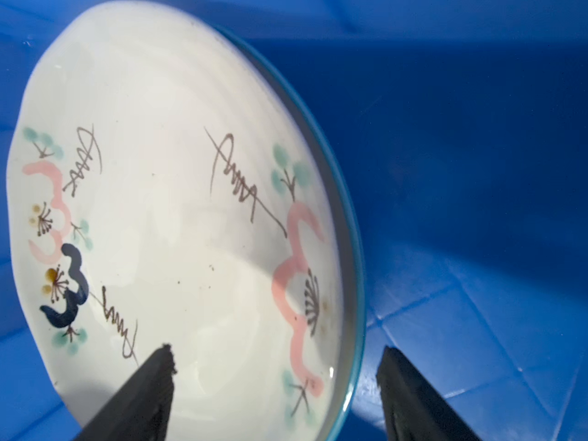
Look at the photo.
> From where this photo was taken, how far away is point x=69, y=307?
0.186 m
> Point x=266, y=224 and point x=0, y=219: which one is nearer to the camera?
Point x=266, y=224
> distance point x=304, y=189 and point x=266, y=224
0.023 m
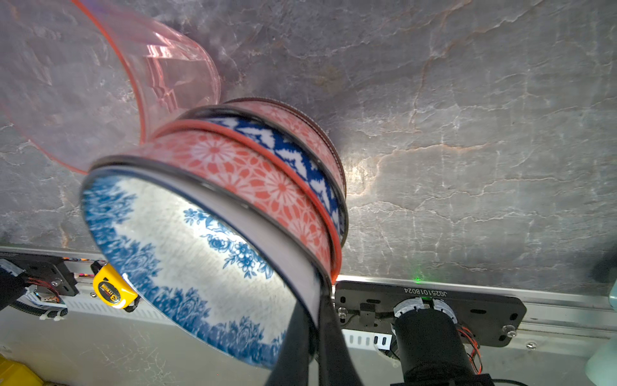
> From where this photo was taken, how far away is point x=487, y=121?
0.162 m
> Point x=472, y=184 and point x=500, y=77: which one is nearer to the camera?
Point x=500, y=77
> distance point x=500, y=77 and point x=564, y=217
0.133 m
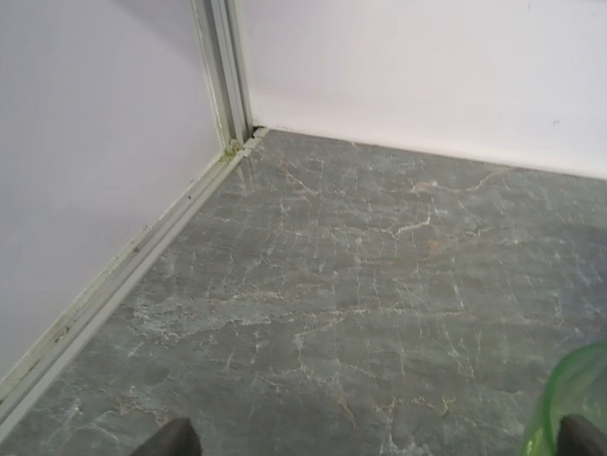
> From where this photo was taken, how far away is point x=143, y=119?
0.381 m
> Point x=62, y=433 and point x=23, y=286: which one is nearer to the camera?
Point x=62, y=433
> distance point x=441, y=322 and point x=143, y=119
0.321 m
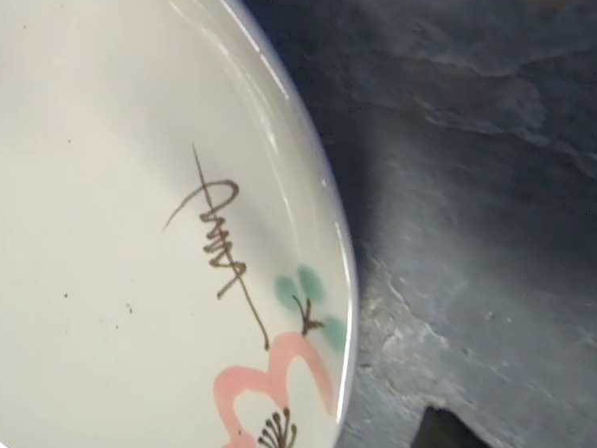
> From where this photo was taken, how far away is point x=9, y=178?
0.147 m
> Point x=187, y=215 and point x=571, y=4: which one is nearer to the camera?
Point x=571, y=4
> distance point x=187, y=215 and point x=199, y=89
0.034 m
